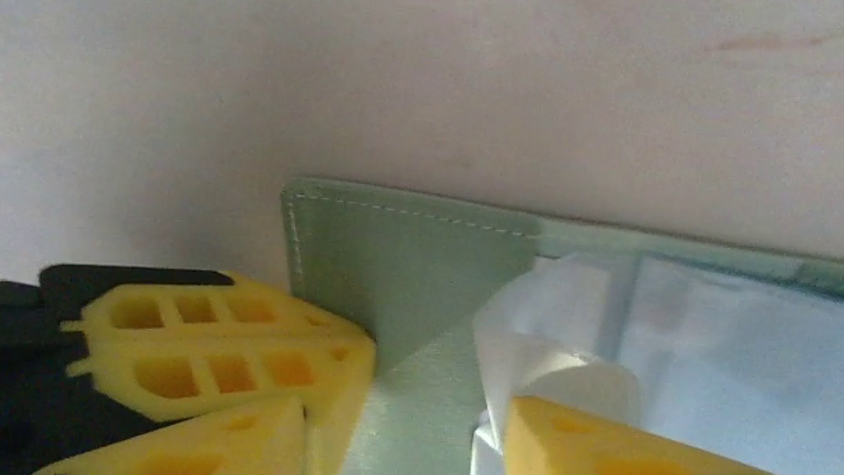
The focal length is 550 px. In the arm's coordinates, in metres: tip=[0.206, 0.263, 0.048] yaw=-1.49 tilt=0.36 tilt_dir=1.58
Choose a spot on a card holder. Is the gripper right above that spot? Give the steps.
Card holder: at (425, 297)
Where the gripper would land: (457, 312)
Error right in the image ≈ -0.008 m
Error up in the image ≈ 0.003 m
Image right, in the arm's axes = (cos(yaw), sin(yaw)) = (cos(-1.49), sin(-1.49)) = (0.081, -0.997)
Image up, in the arm's axes = (-sin(yaw), cos(yaw)) = (0.997, 0.081)
Move = error right × image right + error up × image up = -0.008 × (0.081, -0.997) + 0.003 × (0.997, 0.081) = (0.002, 0.008) m
Target = tip + move = (0.206, 0.263) + (0.002, 0.008) = (0.208, 0.271) m
Distance to move = √(0.002² + 0.008²) = 0.008 m
Lined up (within 0.02 m)? 0.008 < 0.02, so yes
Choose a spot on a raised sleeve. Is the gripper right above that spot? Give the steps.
Raised sleeve: at (566, 311)
Where the gripper would land: (457, 312)
Error right in the image ≈ 0.024 m
Error up in the image ≈ 0.007 m
Image right, in the arm's axes = (cos(yaw), sin(yaw)) = (cos(-1.49), sin(-1.49)) = (0.081, -0.997)
Image up, in the arm's axes = (-sin(yaw), cos(yaw)) = (0.997, 0.081)
Move = error right × image right + error up × image up = 0.024 × (0.081, -0.997) + 0.007 × (0.997, 0.081) = (0.009, -0.023) m
Target = tip + move = (0.206, 0.263) + (0.009, -0.023) = (0.215, 0.240) m
Distance to move = √(0.009² + (-0.023)²) = 0.025 m
Lined up (within 0.02 m)? 0.025 ≥ 0.02, so no
